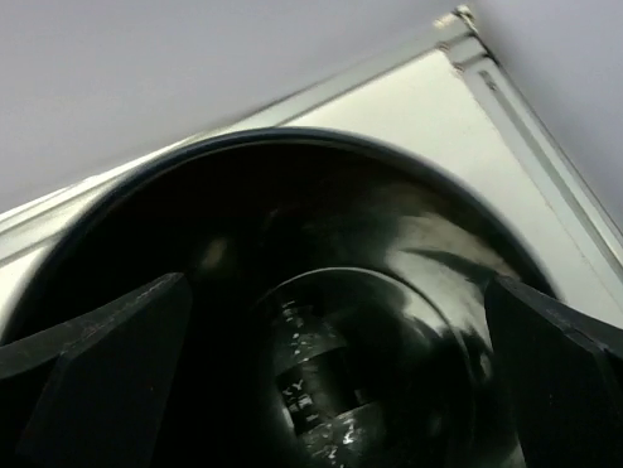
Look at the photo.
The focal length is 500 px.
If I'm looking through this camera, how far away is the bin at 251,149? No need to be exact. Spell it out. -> Twenty-two centimetres.
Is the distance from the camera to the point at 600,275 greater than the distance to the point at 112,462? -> Yep.
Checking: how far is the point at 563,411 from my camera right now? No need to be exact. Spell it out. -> Nine centimetres.
